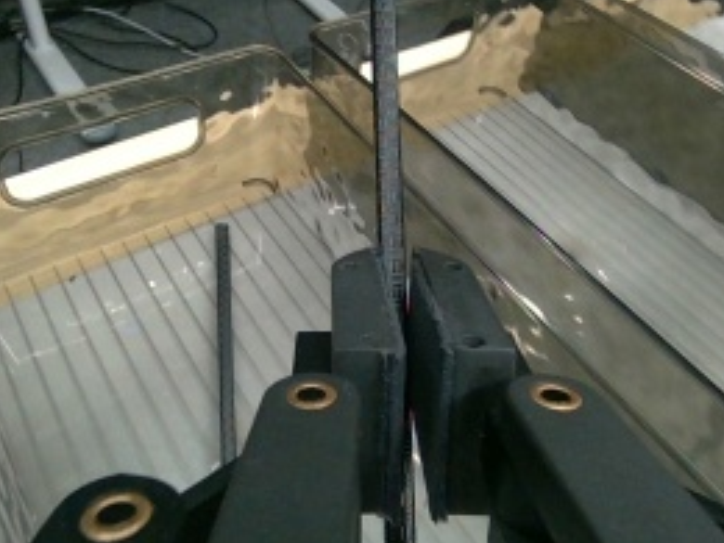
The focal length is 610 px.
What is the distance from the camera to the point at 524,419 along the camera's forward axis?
0.068 metres

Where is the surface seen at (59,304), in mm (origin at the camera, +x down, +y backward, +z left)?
(14, -247, 126)

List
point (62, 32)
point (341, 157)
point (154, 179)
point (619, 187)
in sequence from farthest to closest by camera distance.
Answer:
point (62, 32), point (619, 187), point (154, 179), point (341, 157)

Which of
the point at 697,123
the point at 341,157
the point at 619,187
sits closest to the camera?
the point at 341,157

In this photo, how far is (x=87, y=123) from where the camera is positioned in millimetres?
229

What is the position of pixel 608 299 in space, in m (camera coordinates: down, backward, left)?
(0.009, -0.191, -0.076)

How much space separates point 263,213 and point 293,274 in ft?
0.132

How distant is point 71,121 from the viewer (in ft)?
0.737

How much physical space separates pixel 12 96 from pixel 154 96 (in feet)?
4.341

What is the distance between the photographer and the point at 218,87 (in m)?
0.255

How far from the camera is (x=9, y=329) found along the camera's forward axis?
237 millimetres

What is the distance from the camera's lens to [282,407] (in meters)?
0.068

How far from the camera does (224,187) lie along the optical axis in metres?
0.295

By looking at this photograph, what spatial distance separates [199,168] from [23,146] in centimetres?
7.7

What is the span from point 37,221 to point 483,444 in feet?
0.760

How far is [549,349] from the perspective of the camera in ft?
0.606

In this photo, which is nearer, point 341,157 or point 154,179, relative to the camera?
point 341,157

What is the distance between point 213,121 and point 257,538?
23.9 centimetres

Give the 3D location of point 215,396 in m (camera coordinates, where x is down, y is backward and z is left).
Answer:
(0.048, -0.232, 0.057)

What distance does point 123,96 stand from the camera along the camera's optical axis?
0.756 feet

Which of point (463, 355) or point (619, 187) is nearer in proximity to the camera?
point (463, 355)

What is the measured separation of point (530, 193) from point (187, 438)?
8.51 inches

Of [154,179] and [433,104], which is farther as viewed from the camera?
[433,104]
